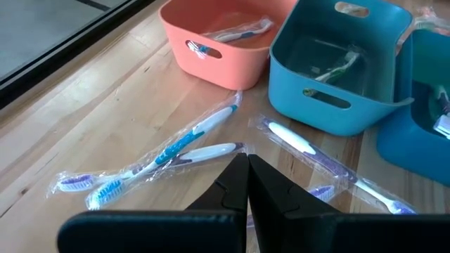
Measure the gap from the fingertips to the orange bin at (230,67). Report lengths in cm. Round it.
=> About 19 centimetres from the orange bin at (230,67).
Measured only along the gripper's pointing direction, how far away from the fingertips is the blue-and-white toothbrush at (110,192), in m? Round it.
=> Roughly 0.08 metres.
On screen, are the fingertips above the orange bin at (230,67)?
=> No.
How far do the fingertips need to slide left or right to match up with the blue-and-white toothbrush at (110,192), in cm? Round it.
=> Best guess: 12 centimetres left.
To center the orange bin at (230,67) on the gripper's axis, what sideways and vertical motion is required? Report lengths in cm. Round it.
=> Move 1 centimetre left and 3 centimetres up.
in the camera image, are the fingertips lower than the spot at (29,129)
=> Yes.
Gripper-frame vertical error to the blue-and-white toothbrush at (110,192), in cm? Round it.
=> Shift 7 centimetres down.
